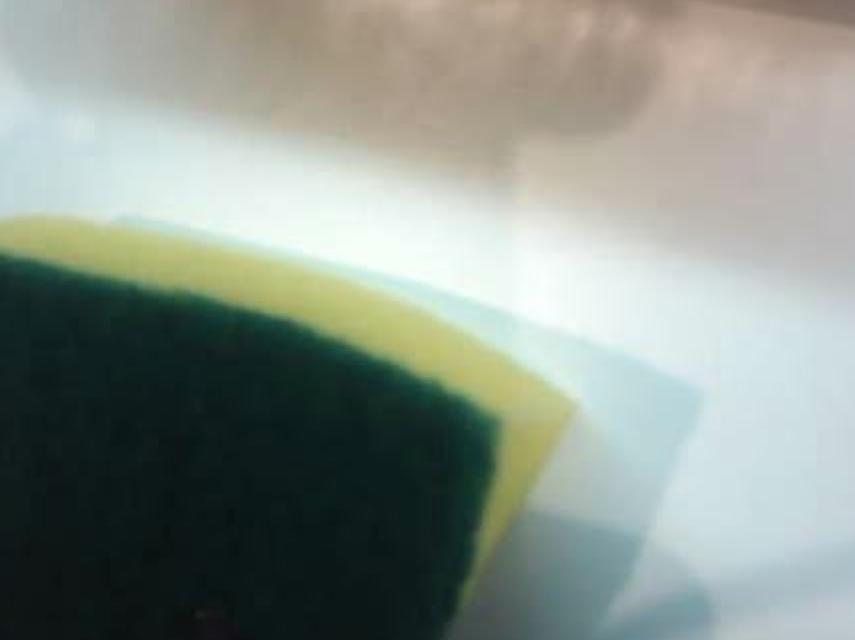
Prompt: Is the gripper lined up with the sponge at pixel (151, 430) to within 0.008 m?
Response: No

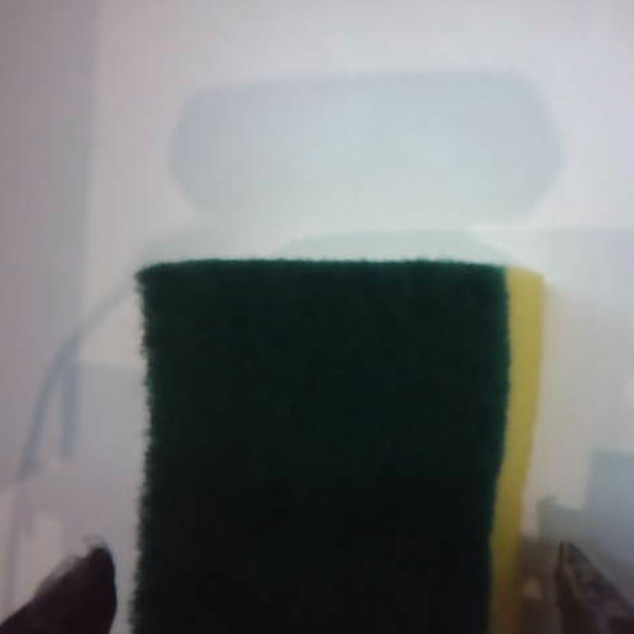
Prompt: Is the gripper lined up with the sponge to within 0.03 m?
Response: Yes

